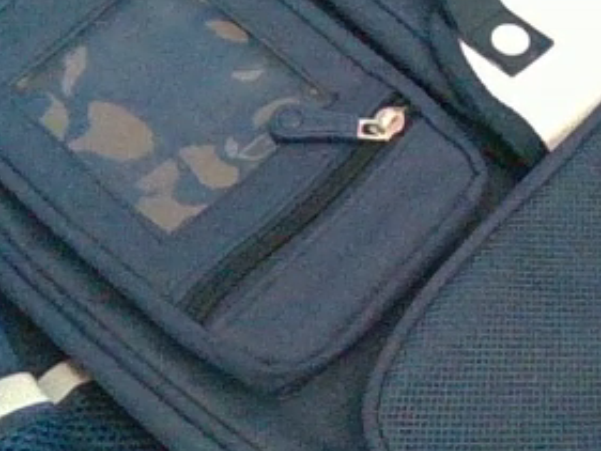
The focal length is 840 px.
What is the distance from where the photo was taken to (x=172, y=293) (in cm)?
25.1

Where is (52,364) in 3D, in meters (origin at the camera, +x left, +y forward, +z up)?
(0.075, 0.264, -0.043)

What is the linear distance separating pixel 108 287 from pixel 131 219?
0.89 inches

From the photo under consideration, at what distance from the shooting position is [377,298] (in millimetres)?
248

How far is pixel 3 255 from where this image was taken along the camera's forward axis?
268 millimetres

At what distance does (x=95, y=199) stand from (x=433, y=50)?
4.90 inches

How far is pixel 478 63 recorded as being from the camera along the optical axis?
287 millimetres

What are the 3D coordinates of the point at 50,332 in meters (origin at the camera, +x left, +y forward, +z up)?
(0.074, 0.258, -0.032)

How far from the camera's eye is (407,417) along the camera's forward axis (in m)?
0.225

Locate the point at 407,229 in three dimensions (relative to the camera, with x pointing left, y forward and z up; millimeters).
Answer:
(-33, 260, -1)

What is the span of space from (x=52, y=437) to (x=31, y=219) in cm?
7.0

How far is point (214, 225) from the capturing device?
26.5 centimetres

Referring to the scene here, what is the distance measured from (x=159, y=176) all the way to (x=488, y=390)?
12.4cm

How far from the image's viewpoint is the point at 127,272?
25.6 centimetres

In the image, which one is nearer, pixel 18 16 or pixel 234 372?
pixel 234 372

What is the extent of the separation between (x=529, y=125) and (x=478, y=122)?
0.71 inches

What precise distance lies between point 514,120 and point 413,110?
0.034 metres

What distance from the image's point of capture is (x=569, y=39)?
288 mm

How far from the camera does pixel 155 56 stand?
30.1cm
